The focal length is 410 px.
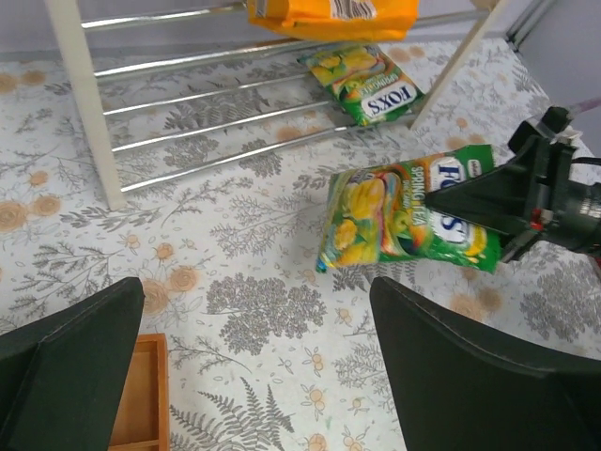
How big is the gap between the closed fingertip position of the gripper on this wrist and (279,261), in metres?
0.319

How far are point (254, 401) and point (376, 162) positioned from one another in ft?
1.167

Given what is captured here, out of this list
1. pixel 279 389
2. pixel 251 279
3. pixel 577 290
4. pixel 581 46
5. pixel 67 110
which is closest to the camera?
pixel 279 389

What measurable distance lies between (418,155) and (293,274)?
0.277m

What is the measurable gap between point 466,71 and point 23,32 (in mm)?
698

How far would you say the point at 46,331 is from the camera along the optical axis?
0.085m

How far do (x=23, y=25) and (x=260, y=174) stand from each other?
1.230 ft

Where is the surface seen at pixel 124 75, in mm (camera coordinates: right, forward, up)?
(-140, 309, 119)

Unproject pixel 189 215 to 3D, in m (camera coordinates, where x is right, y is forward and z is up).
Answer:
(-0.131, 0.465, 0.011)

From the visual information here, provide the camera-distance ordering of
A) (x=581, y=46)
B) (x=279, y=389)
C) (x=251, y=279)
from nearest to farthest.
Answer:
(x=279, y=389) < (x=251, y=279) < (x=581, y=46)

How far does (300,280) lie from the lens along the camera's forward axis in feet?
1.516

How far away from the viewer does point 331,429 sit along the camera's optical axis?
0.394 meters

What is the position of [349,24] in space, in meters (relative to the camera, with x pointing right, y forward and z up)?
(0.039, 0.331, 0.162)

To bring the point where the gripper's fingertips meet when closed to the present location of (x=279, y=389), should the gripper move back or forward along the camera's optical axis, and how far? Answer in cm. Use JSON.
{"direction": "forward", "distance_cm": 25.1}

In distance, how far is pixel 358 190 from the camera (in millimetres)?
394

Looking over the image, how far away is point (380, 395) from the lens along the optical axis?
423 millimetres

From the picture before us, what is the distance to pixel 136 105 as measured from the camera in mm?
514

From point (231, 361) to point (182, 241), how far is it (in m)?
0.144

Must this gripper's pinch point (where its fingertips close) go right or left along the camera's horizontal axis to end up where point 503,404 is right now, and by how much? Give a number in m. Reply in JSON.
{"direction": "right", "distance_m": 0.051}

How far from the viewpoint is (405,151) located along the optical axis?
60.2cm

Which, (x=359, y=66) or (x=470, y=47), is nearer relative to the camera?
(x=470, y=47)

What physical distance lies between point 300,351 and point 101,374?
0.336 m

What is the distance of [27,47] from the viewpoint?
521 millimetres

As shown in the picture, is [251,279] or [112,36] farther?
[112,36]

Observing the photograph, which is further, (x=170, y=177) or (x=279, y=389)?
(x=170, y=177)

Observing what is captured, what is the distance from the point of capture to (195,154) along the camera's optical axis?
1.672 ft

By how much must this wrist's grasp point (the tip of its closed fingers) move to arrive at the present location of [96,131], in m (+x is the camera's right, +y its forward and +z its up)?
(-0.161, 0.187, 0.102)
